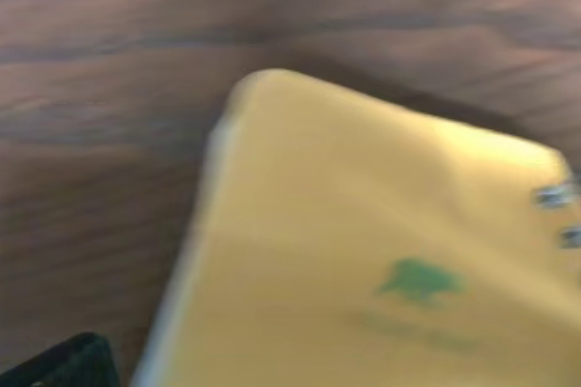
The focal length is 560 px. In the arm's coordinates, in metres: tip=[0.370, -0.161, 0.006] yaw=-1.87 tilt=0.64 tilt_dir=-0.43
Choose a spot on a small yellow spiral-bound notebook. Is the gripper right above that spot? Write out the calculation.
Small yellow spiral-bound notebook: pixel (394, 338)
Spot straight below the gripper: (359, 357)
Gap right in the picture: about 0.006 m
Gap up in the picture: about 0.003 m
Picture right, in the arm's axes = (cos(yaw), sin(yaw)) = (cos(-1.87), sin(-1.87)) = (-0.295, -0.956)
Picture up, in the arm's axes = (-sin(yaw), cos(yaw)) = (0.956, -0.295)
Move = gap right * picture right + gap up * picture up = 0.006 * (-0.295, -0.956) + 0.003 * (0.956, -0.295) = (0.001, -0.007) m
Target = tip + move = (0.370, -0.161) + (0.001, -0.007) = (0.371, -0.168) m
Length of the move = sqrt(0.001^2 + (-0.007)^2) = 0.007 m
Lined up (within 0.02 m)? 0.007 < 0.02, so yes
